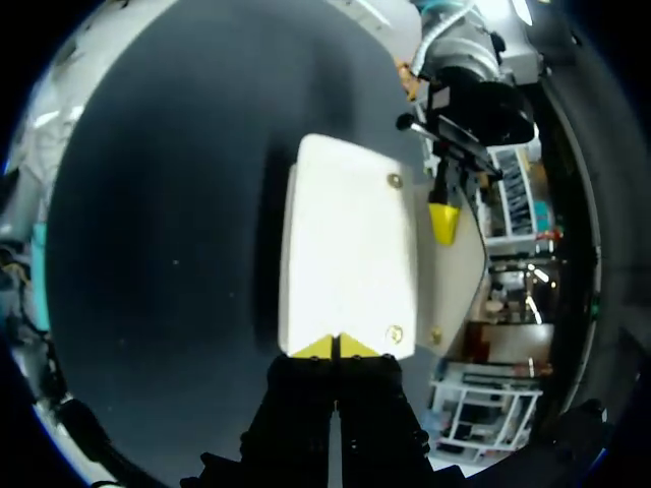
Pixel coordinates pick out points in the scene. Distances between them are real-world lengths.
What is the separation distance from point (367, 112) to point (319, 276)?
0.353 m

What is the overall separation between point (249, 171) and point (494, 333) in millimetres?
4851

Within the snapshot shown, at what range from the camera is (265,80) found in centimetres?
19.2

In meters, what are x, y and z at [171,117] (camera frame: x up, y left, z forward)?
(0.119, 0.143, 0.120)

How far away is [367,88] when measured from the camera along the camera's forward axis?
0.363m

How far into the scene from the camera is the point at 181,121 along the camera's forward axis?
0.129m

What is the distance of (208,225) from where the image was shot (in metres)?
0.152

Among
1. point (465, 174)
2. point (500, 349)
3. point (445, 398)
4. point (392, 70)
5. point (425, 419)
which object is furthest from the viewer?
point (500, 349)

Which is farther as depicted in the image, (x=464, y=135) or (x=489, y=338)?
(x=489, y=338)

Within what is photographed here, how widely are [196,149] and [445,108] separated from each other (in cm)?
22.7

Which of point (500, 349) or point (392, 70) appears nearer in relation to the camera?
point (392, 70)

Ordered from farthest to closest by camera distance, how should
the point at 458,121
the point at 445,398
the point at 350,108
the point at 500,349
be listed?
the point at 500,349 → the point at 445,398 → the point at 350,108 → the point at 458,121

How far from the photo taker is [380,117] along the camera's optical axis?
0.384 meters

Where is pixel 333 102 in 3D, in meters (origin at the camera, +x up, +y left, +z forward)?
(0.233, 0.001, 0.277)

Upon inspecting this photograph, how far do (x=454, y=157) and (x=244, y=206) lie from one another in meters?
0.201

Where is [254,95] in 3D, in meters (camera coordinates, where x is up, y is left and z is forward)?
(0.176, 0.089, 0.183)

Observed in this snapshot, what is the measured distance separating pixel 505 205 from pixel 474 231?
261.7 centimetres

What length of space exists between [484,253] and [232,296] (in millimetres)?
213

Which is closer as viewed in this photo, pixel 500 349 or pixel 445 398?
pixel 445 398

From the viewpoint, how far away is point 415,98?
2578 mm

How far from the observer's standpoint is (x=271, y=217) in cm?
19.7

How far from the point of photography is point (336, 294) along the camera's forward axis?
0.520 feet

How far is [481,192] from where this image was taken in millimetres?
2216
